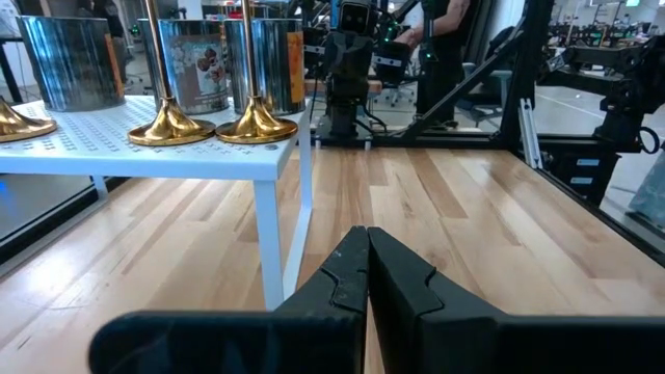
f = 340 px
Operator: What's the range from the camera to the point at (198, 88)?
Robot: 13.4 inches
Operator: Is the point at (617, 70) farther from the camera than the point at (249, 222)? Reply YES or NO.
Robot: YES
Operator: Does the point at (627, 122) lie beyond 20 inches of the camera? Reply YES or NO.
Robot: YES
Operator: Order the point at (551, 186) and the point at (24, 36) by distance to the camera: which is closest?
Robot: The point at (24, 36)
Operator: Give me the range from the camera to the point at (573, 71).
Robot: 31.6 inches
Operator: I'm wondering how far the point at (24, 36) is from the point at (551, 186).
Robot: 28.1 inches
